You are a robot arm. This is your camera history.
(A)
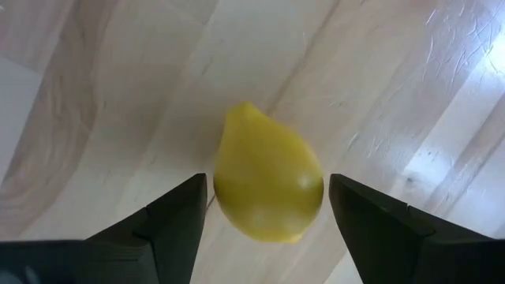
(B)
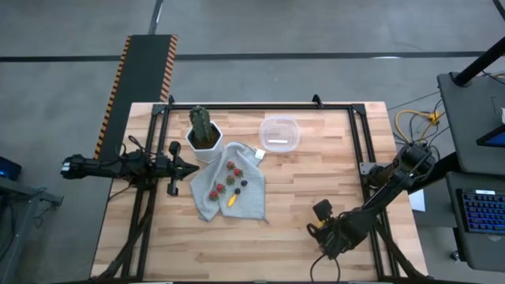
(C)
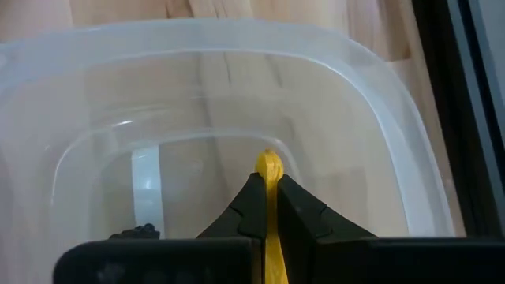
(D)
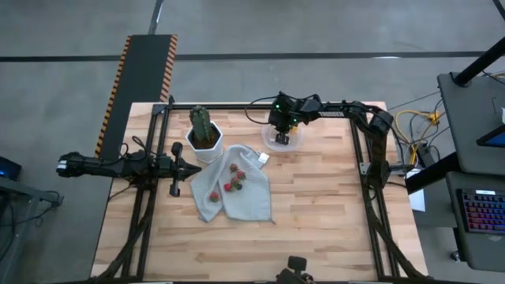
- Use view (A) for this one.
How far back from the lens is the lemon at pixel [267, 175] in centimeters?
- approximately 9.6 cm
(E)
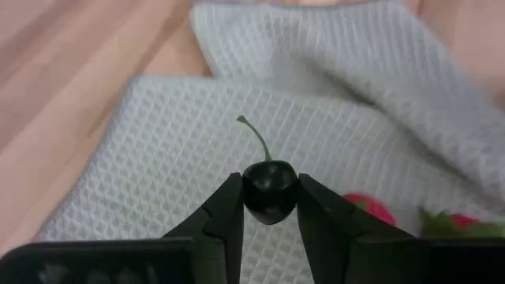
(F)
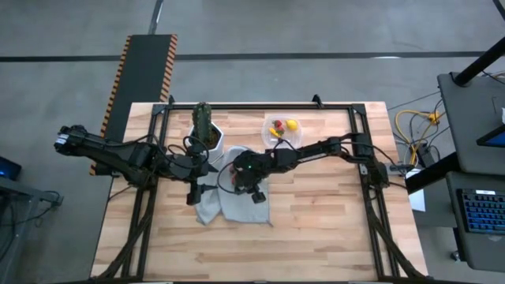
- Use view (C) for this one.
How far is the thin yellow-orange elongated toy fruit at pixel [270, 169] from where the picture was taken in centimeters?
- approximately 10.1 cm
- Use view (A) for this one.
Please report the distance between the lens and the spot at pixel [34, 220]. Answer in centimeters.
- approximately 11.7 cm
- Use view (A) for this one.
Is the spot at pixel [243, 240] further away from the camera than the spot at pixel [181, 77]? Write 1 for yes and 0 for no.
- 1
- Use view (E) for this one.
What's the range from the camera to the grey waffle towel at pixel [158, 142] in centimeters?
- approximately 16.2 cm
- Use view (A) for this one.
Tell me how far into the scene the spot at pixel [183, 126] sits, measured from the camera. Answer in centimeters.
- approximately 11.9 cm
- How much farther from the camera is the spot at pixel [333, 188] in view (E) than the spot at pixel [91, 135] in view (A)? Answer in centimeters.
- 4.1 cm
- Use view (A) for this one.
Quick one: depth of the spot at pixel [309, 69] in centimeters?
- approximately 12.4 cm
